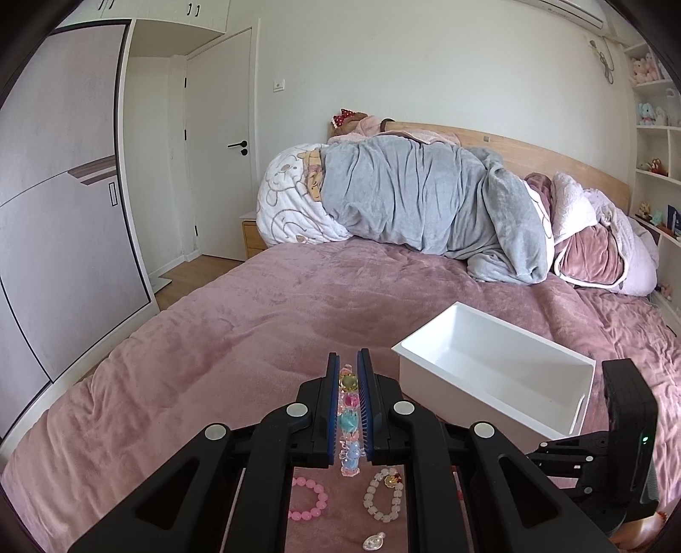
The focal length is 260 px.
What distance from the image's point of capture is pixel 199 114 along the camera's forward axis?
1588 millimetres

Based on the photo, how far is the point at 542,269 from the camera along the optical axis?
0.62 metres

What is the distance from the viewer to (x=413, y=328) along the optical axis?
55.9 centimetres

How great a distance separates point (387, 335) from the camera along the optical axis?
0.54 m

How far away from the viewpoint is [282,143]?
151.8 centimetres

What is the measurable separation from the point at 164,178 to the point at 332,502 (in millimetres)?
2522

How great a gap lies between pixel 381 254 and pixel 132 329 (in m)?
1.58

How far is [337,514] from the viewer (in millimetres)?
226

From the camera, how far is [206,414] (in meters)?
0.32

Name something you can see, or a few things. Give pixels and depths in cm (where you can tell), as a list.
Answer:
- bed [213, 340]: 45.8 cm
- multicoloured bead bracelet [350, 419]
- empty white bin [490, 374]: 41.1 cm

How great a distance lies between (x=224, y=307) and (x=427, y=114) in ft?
4.49

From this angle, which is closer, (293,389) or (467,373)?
(293,389)

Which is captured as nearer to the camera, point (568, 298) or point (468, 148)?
point (568, 298)

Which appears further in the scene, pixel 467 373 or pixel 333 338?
pixel 333 338

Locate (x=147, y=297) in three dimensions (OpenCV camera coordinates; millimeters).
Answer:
(-1290, 23, 1381)

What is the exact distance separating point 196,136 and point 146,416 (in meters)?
2.32

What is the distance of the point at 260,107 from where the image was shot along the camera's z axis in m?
1.43

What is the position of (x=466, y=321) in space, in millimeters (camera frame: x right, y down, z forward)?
(226, 50, 442)
